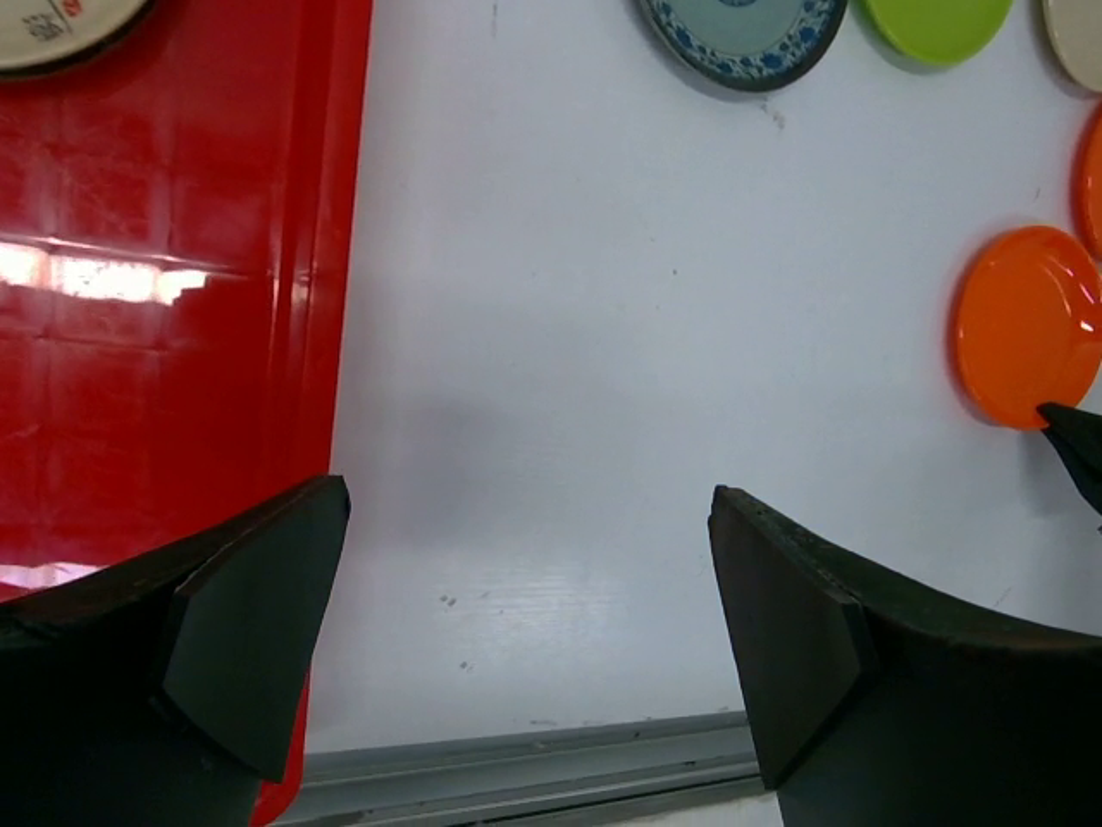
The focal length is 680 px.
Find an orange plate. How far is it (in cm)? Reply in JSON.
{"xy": [1027, 345], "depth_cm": 52.2}
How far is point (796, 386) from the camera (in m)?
0.438
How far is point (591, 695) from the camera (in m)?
0.411
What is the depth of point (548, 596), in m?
0.387
